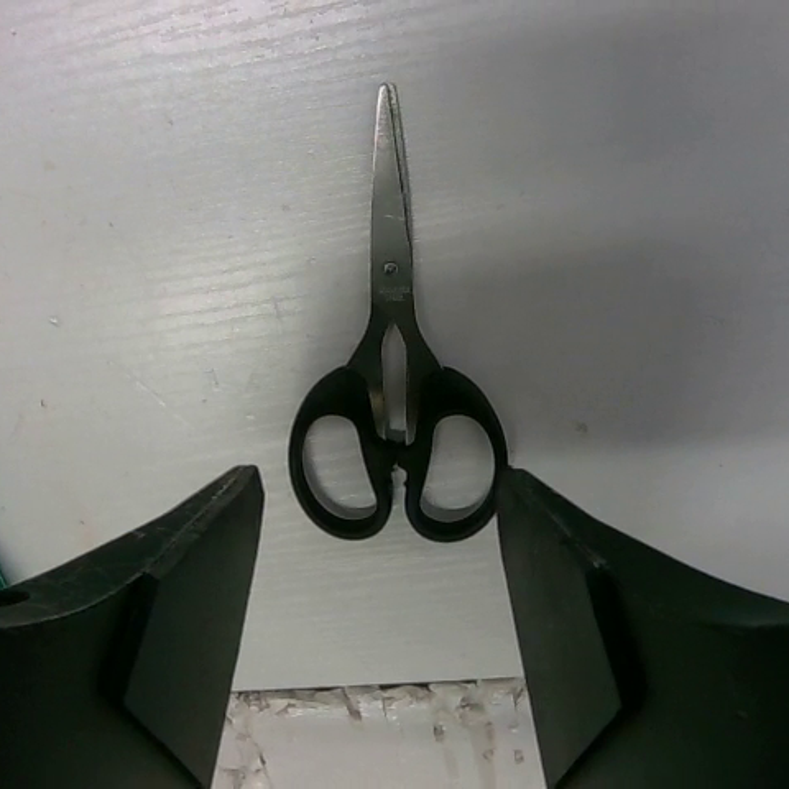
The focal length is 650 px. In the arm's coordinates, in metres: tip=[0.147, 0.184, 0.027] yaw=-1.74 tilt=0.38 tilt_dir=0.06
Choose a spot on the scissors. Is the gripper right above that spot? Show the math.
Scissors: pixel (439, 393)
Spot straight below the gripper: (387, 426)
Gap right in the picture ~ 0.013 m
Gap up in the picture ~ 0.010 m
Picture right, in the arm's axes = (cos(yaw), sin(yaw)) = (cos(-1.74), sin(-1.74)) = (-0.168, -0.986)
Picture up, in the arm's axes = (-sin(yaw), cos(yaw)) = (0.986, -0.168)
Move = gap right * picture right + gap up * picture up = 0.013 * (-0.168, -0.986) + 0.010 * (0.986, -0.168) = (0.008, -0.014) m
Goal = tip + move = (0.147, 0.184) + (0.008, -0.014) = (0.155, 0.170) m
Distance to move = sqrt(0.008**2 + (-0.014)**2) = 0.016 m
Lined up (within 0.02 m)? 0.016 < 0.02, so yes
